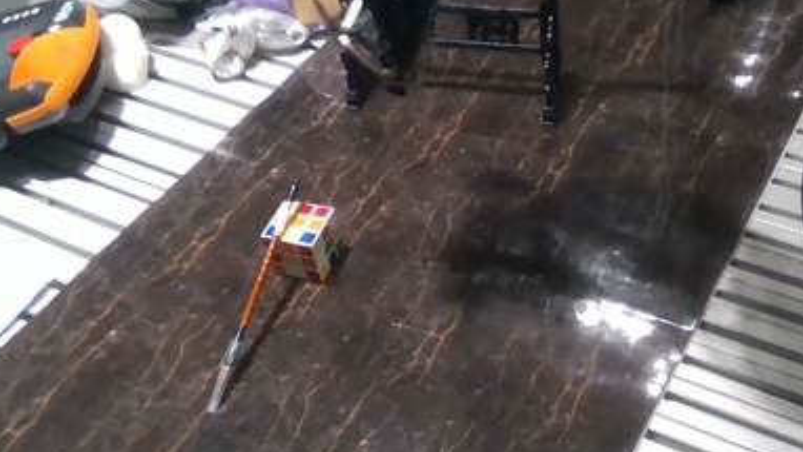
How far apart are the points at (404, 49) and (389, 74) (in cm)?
2.7
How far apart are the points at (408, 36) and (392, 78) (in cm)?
3.8
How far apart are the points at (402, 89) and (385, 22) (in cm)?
7.1
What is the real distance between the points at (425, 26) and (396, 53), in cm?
4.2
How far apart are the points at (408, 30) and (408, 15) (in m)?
0.015
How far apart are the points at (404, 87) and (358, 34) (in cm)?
9.0
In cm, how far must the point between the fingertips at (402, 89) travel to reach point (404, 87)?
1.8
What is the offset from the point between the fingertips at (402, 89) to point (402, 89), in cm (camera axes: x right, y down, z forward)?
0.3, 0.3, -1.8
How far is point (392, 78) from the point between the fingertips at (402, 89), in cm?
3.2
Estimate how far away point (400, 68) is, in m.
0.819
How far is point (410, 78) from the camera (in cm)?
84.5
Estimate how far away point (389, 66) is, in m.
0.812
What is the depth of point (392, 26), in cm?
77.8
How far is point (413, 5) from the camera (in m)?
0.792
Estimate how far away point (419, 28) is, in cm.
82.8
